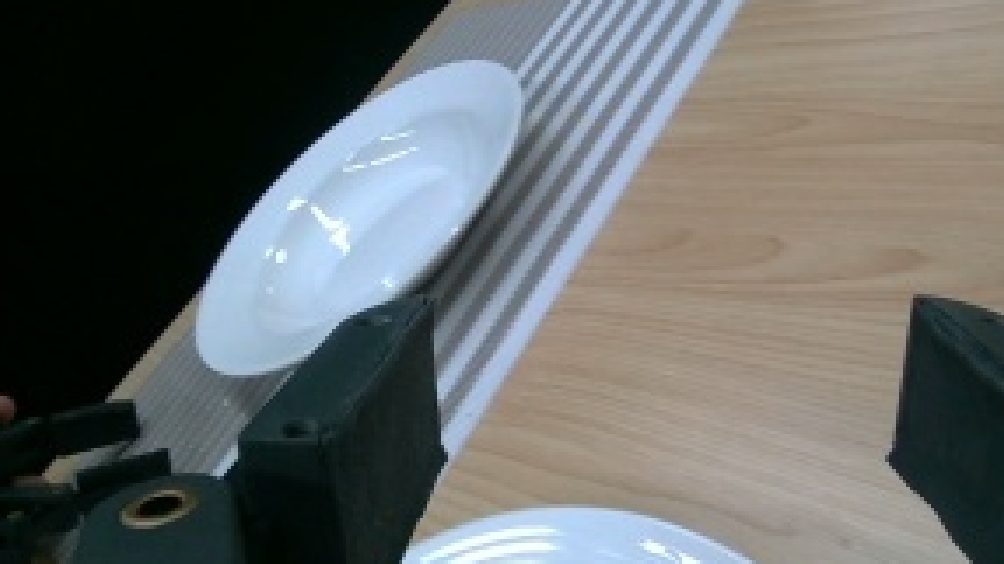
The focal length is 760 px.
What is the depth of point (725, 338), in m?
0.252
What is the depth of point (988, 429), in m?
0.078
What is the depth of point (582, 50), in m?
0.441
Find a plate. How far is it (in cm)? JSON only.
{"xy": [355, 222], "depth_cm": 44.4}
